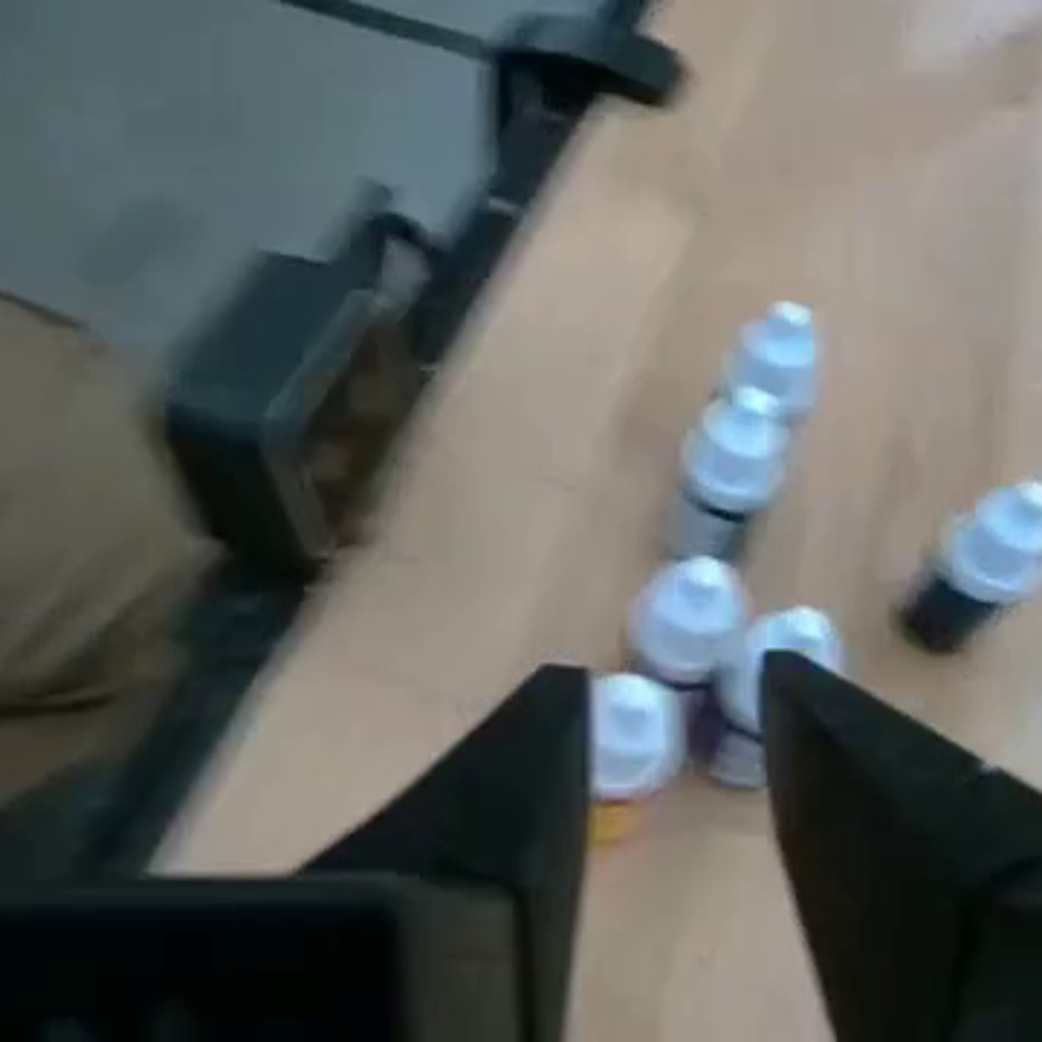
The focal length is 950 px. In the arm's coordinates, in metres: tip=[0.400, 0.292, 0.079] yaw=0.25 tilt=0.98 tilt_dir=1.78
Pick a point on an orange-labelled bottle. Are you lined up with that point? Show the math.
Orange-labelled bottle: pixel (635, 722)
Going straight down, the gripper lands at: (621, 877)
Error right in the image ≈ -0.001 m
Error up in the image ≈ 0.011 m
Image right, in the arm's axes = (cos(yaw), sin(yaw)) = (cos(0.25), sin(0.25)) = (0.969, 0.247)
Image up, in the arm's axes = (-sin(yaw), cos(yaw)) = (-0.247, 0.969)
Move = error right × image right + error up × image up = -0.001 × (0.969, 0.247) + 0.011 × (-0.247, 0.969) = (-0.004, 0.010) m
Goal = tip + move = (0.400, 0.292) + (-0.004, 0.010) = (0.396, 0.302) m
Length of the move = √((-0.004)² + 0.010²) = 0.011 m
Lined up (within 0.02 m)? 0.011 < 0.02, so yes
